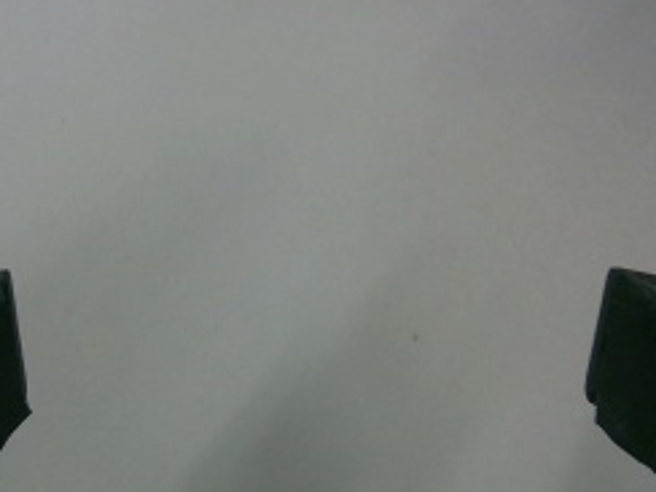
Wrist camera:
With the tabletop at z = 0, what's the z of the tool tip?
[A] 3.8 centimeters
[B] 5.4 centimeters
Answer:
B
